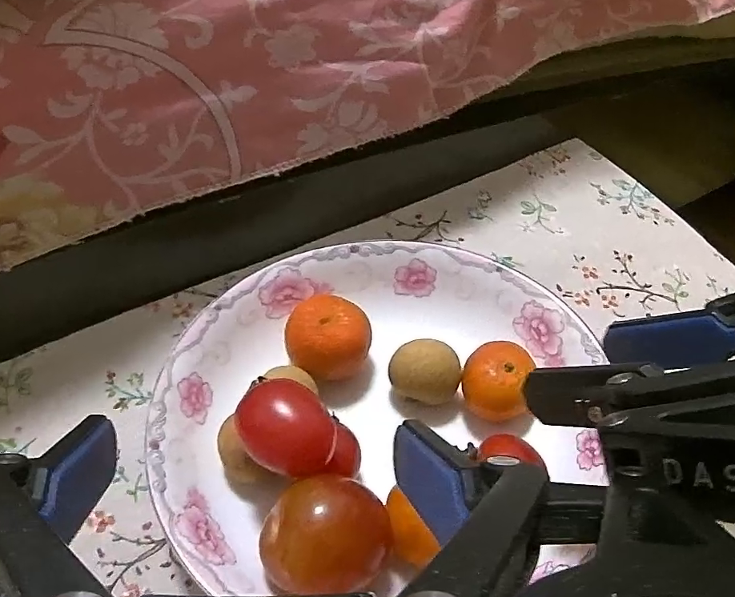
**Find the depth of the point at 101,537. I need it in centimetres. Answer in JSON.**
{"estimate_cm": 20.6}

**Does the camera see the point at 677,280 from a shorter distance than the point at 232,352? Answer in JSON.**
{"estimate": false}

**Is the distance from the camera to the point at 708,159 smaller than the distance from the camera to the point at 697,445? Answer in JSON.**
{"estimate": false}

